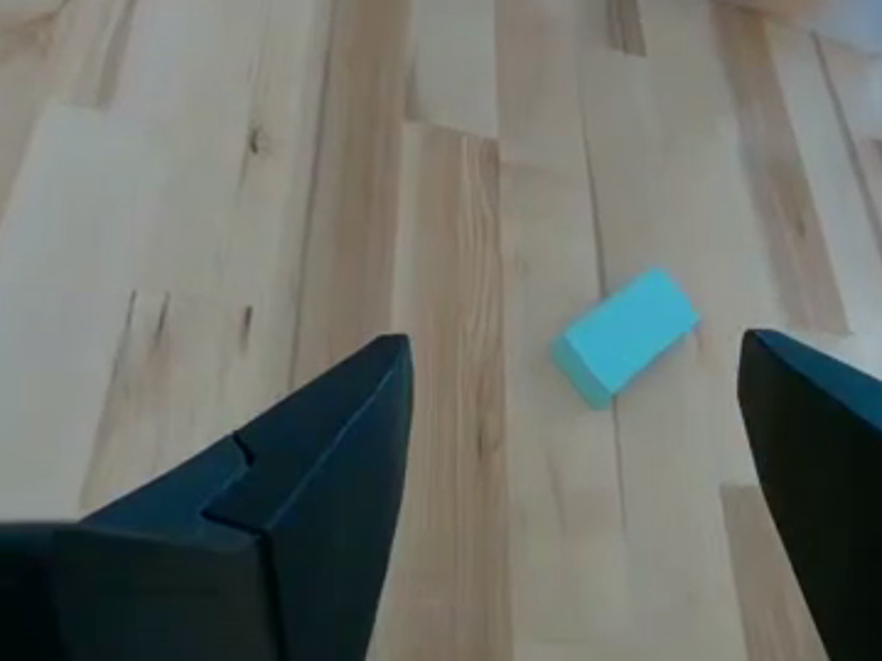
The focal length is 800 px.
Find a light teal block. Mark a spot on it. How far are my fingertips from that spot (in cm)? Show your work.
Where the fingertips would meet: pixel (575, 371), depth: about 11.0 cm
Light teal block: pixel (632, 325), depth: about 31.2 cm
Ahead = object depth - fingertip depth = 31.2 - 11.0 = 20.2 cm
Right of the fingertips: about 4.1 cm
Down from the fingertips: about 1.8 cm
Distance = sqrt(ahead^2 + right^2 + down^2) = sqrt(20.2^2 + 4.1^2 + 1.8^2) = 20.7 cm
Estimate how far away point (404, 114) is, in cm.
34.4
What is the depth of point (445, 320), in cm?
29.9
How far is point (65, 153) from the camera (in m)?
0.28
